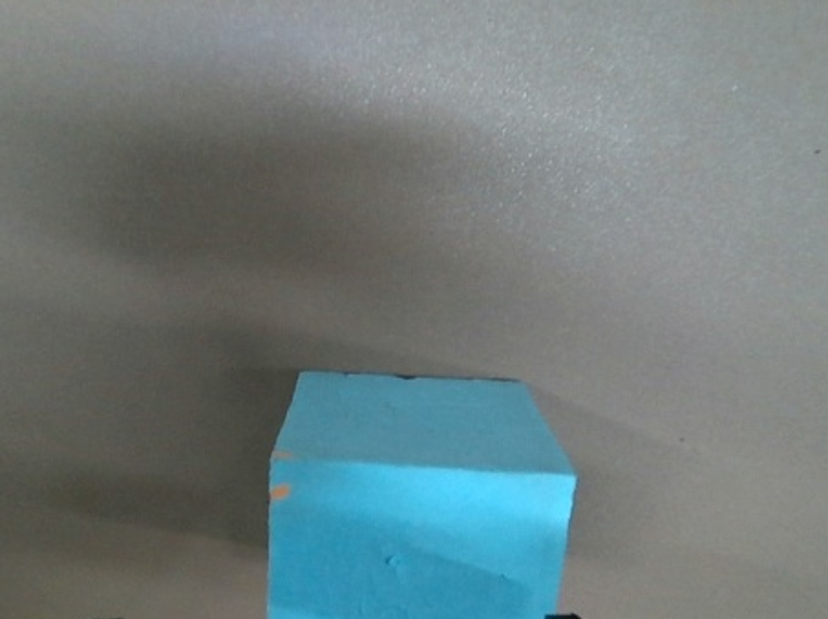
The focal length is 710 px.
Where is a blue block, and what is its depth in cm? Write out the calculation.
Pixel: (417, 550)
Edge pixels: (270, 533), (565, 548)
Span in pixels = sqrt((565 - 270)^2 + (548 - 533)^2) = 295 px
Physical span ≈ 6.1 cm
Depth = focal length * physical span / span in pixels = 710 * 6.1 / 295 = 14.7 cm
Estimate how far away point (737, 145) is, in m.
0.175
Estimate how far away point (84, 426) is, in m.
0.198
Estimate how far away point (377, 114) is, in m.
0.174
